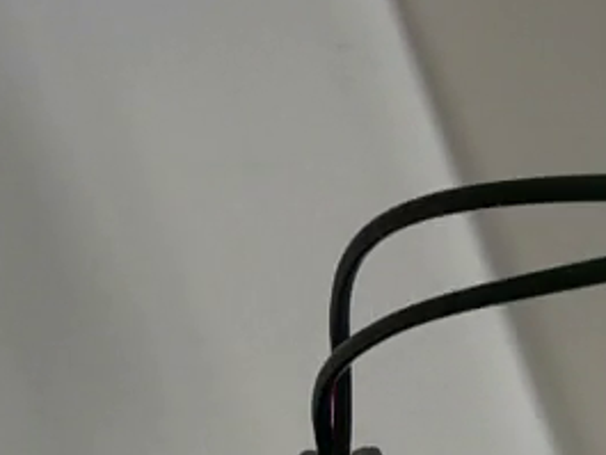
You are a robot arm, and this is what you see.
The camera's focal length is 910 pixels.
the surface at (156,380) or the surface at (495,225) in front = surface at (156,380)
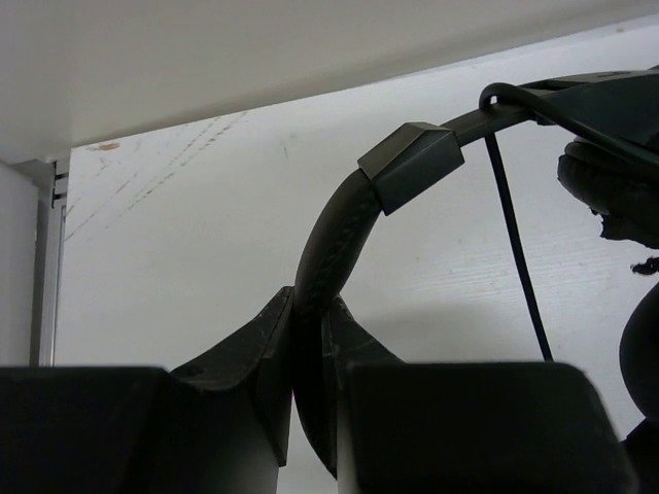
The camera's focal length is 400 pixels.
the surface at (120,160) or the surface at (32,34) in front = surface at (32,34)
